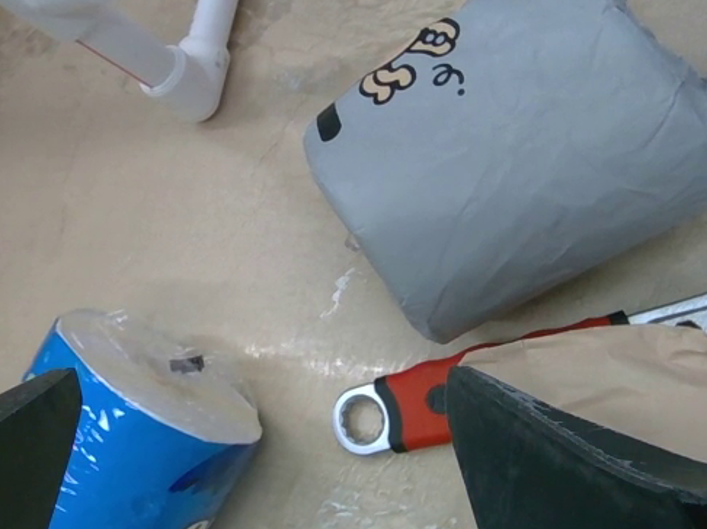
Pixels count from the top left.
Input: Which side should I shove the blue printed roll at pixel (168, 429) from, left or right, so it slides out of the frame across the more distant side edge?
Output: left
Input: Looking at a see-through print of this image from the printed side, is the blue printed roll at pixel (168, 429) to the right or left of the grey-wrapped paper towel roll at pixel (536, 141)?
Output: left
